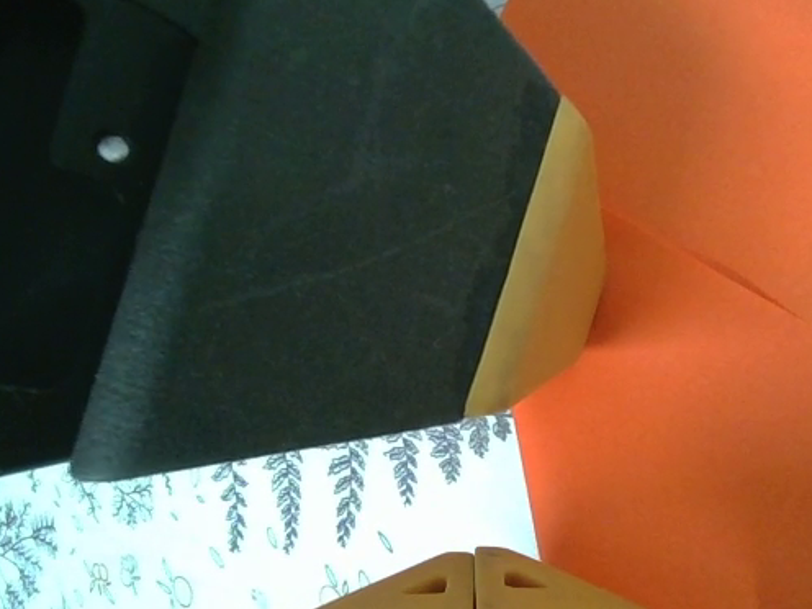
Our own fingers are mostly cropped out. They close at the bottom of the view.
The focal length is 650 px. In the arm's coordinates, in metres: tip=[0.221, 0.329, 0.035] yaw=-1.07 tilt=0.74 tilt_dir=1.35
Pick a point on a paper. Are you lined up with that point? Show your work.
Paper: pixel (765, 285)
Where the gripper would land, going straight down: (533, 553)
Offset right in the image ≈ 0.036 m
Offset up in the image ≈ 0.043 m
Image right, in the arm's axes = (cos(yaw), sin(yaw)) = (cos(-1.07), sin(-1.07)) = (0.480, -0.877)
Image up, in the arm's axes = (-sin(yaw), cos(yaw)) = (0.877, 0.480)
Move = offset right × image right + offset up × image up = 0.036 × (0.480, -0.877) + 0.043 × (0.877, 0.480) = (0.055, -0.011) m
Goal = tip + move = (0.221, 0.329) + (0.055, -0.011) = (0.276, 0.318) m
Distance to move = √(0.055² + (-0.011)²) = 0.056 m
Lined up (within 0.02 m)? 0.056 ≥ 0.02, so no
